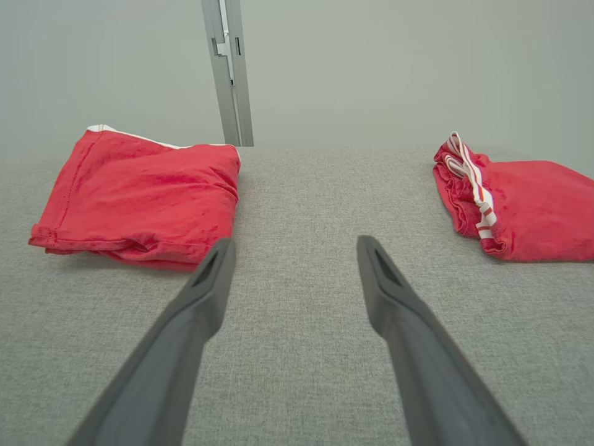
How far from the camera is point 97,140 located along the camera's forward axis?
0.304 metres

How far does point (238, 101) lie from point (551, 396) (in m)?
0.753

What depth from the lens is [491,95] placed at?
0.717m

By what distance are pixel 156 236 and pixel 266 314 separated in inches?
4.03

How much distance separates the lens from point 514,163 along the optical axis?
362mm

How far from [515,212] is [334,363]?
0.209m

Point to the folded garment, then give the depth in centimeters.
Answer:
(142, 195), 26.4 centimeters

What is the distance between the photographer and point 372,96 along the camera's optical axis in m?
0.726

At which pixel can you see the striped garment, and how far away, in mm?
(538, 207), 282 mm

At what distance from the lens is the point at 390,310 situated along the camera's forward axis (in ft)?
0.268

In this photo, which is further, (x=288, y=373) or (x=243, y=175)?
(x=243, y=175)

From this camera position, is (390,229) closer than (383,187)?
Yes

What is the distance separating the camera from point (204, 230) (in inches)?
9.41

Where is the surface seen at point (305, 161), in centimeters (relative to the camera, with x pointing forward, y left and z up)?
(41.8, -1.1, 8.4)

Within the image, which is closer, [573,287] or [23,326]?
[23,326]

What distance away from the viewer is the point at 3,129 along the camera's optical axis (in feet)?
2.641

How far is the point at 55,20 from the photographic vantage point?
0.648 meters

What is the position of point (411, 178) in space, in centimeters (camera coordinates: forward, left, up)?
(37.4, -13.8, 5.4)

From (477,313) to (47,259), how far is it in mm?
357
